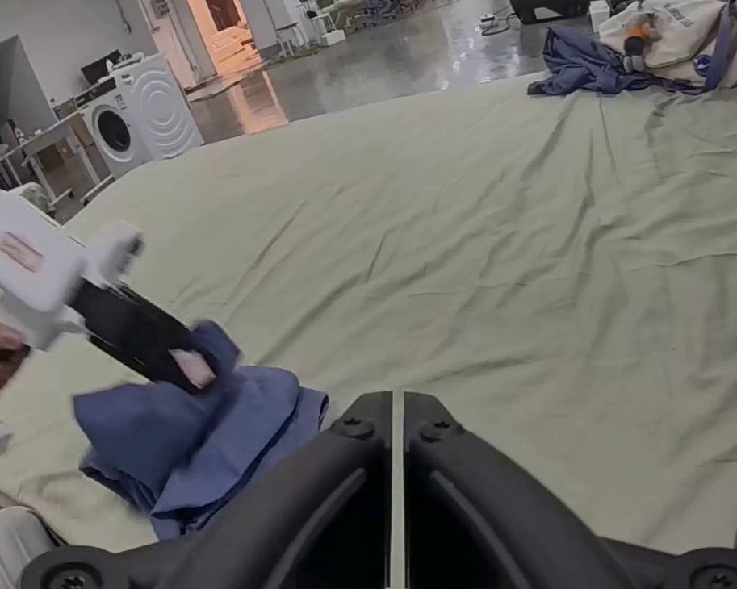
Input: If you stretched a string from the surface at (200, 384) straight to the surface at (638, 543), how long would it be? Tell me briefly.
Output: It comes to 324 millimetres.
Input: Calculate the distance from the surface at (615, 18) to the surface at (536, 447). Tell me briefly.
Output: Approximately 970 millimetres.
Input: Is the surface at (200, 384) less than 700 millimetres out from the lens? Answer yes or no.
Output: yes
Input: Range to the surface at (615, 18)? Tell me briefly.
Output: Looks like 801 millimetres.
